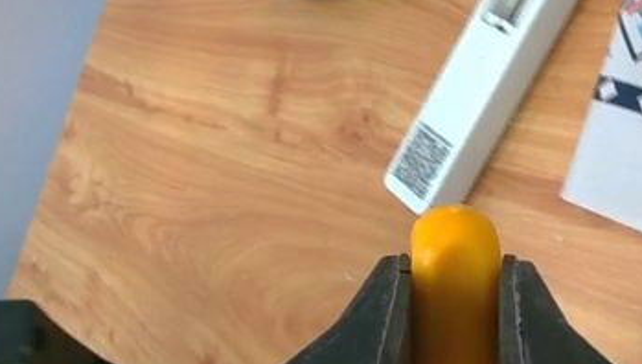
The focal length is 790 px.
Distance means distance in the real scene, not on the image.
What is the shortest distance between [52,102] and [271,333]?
0.443 metres

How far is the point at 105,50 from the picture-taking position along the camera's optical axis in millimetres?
727

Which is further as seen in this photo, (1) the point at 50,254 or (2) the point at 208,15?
(1) the point at 50,254

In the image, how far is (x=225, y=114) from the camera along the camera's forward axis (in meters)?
0.539

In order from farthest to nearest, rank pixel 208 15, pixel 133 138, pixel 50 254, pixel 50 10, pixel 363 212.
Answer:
pixel 50 10, pixel 50 254, pixel 133 138, pixel 208 15, pixel 363 212

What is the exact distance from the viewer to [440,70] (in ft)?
1.268

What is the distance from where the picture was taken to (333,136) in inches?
17.41

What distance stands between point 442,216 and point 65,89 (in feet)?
2.362

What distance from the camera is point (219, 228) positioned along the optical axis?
0.510 metres

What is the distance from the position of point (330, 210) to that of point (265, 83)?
11.9 centimetres

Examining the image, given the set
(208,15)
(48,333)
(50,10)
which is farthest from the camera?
(50,10)

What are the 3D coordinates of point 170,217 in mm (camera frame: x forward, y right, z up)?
(563, -100, -25)

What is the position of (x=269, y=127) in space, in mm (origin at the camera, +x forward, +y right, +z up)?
(495, -29, 33)

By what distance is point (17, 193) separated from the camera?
0.796 m

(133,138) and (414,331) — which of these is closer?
(414,331)

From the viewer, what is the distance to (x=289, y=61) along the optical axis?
19.55 inches

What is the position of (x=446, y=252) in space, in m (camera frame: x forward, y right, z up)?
(0.127, 0.021, -0.012)

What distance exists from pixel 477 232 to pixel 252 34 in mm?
430

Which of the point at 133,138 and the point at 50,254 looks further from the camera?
the point at 50,254

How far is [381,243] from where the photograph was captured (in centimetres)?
39.0

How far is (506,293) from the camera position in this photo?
11.7 centimetres

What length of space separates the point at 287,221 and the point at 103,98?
1.021ft

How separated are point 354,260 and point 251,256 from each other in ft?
0.301
